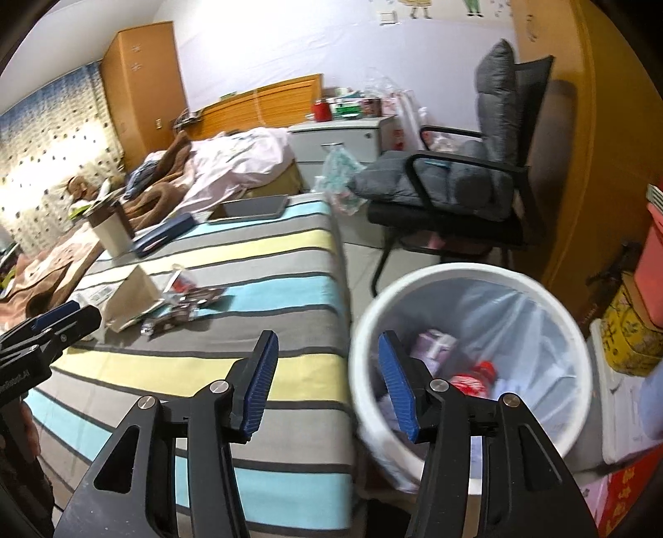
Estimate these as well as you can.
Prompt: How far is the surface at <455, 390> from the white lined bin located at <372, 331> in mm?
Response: Around 148mm.

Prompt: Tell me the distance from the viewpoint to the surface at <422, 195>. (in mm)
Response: Around 508mm.

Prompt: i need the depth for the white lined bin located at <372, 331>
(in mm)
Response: Around 218mm.

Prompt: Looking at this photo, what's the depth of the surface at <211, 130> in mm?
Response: Around 1584mm.

